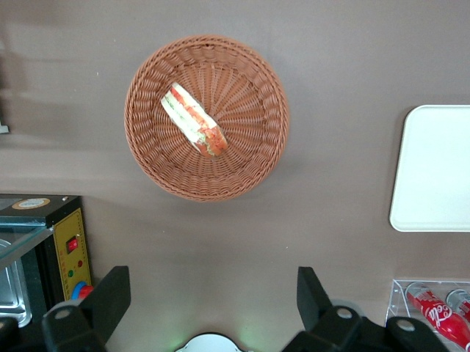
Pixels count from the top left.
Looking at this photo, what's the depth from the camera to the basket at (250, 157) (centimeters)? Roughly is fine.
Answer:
About 56cm from the camera.
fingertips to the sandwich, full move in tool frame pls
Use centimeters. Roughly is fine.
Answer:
It's 6cm left, 10cm up and 31cm forward.
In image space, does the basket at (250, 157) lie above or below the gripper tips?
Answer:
The basket at (250, 157) appears above the gripper tips in the image.
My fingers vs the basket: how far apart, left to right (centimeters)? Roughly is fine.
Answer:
From here, 4cm right.
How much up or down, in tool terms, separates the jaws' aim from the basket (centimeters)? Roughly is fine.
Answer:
Looks like 3cm up.
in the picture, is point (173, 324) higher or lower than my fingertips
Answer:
In the picture, point (173, 324) appears lower than the fingertips.
